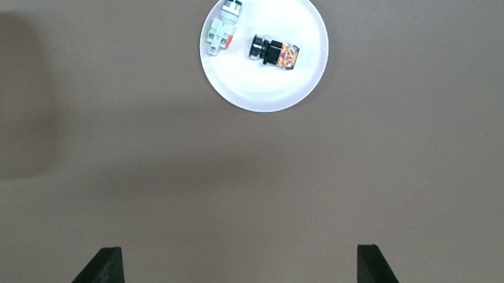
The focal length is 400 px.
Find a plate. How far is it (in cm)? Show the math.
Location: (276, 12)
Endpoints: (199, 47), (327, 47)
Apparent size = 327 − 199 = 128 px
True size ≈ 18.4 cm
Depth = focal length × true size / apparent size = 400 × 18.4 / 128 = 57.5 cm
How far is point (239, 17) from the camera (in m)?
0.57
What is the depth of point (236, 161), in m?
0.61
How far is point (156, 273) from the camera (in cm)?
64.3
